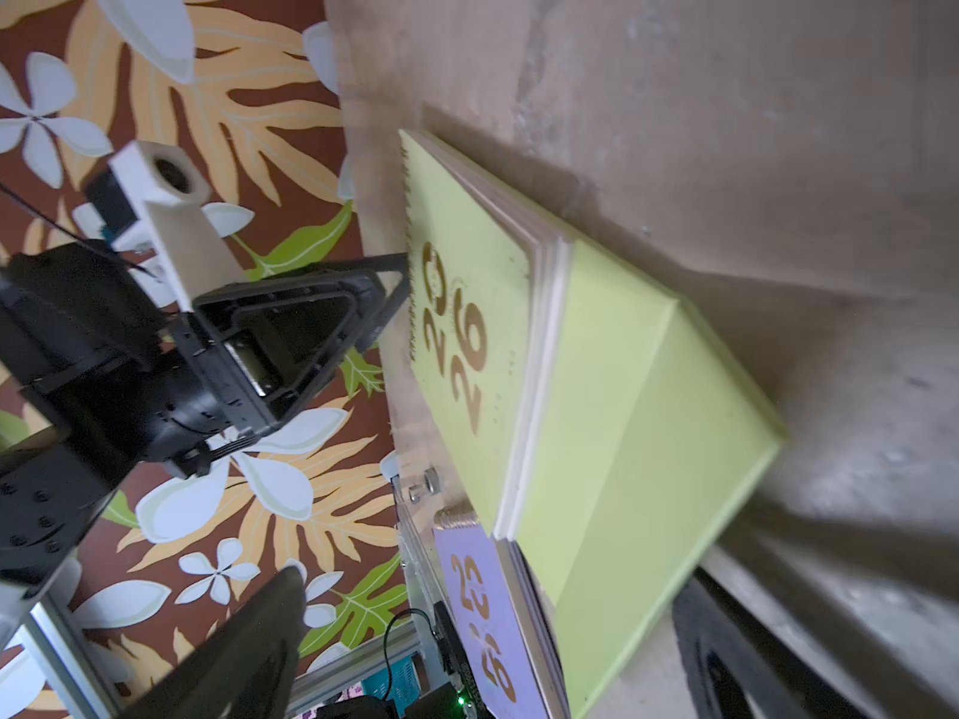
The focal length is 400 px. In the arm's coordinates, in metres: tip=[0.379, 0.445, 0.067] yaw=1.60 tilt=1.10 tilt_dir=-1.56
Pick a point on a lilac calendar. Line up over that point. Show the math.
Lilac calendar: pixel (482, 610)
Going straight down, the gripper lands at: (625, 523)
Gap right in the image: about -0.094 m
Gap up in the image: about -0.159 m
Image right, in the arm's axes = (cos(yaw), sin(yaw)) = (cos(1.60), sin(1.60)) = (-0.029, 1.000)
Image up, in the arm's axes = (-sin(yaw), cos(yaw)) = (-1.000, -0.029)
Move = gap right * image right + gap up * image up = -0.094 * (-0.029, 1.000) + (-0.159) * (-1.000, -0.029) = (0.162, -0.089) m
Target = tip + move = (0.379, 0.445) + (0.162, -0.089) = (0.541, 0.356) m
Length of the move = sqrt(0.162^2 + (-0.089)^2) = 0.185 m
Lined up before moving (within 0.02 m)? 0.185 >= 0.02, so no
